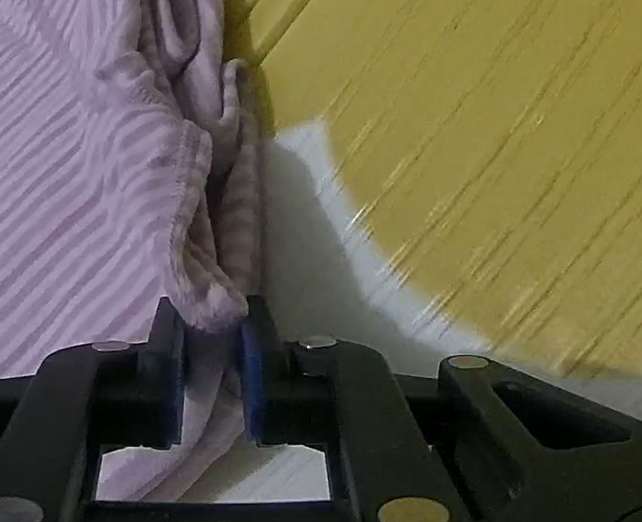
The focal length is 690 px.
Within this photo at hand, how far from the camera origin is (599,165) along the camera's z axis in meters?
0.152

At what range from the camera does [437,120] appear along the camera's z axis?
0.181m

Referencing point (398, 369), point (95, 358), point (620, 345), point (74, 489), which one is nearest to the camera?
point (74, 489)

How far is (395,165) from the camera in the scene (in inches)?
7.33

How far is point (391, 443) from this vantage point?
74 millimetres

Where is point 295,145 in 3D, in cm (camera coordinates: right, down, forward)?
(-0.8, -3.5, 20.9)

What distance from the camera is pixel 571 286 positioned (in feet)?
0.498

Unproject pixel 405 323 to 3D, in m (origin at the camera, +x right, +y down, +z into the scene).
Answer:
(0.022, 0.016, 0.175)

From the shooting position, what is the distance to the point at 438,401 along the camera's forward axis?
0.092 meters

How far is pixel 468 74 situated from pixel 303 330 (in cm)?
8.3

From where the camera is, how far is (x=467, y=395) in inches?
3.38

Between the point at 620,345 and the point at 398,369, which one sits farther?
the point at 398,369

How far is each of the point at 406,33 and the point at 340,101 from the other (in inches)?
1.12

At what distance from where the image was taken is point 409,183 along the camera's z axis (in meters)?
0.183

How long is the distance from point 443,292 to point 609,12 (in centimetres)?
8.1

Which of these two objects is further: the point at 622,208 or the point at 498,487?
the point at 622,208

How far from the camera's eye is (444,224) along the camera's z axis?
0.174 meters

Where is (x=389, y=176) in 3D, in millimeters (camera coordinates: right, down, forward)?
(19, -23, 187)

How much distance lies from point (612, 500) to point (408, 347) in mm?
113

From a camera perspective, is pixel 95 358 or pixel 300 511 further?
pixel 95 358

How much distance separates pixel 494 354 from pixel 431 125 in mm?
63

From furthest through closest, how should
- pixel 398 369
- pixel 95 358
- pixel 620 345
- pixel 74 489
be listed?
pixel 398 369 > pixel 620 345 > pixel 95 358 > pixel 74 489
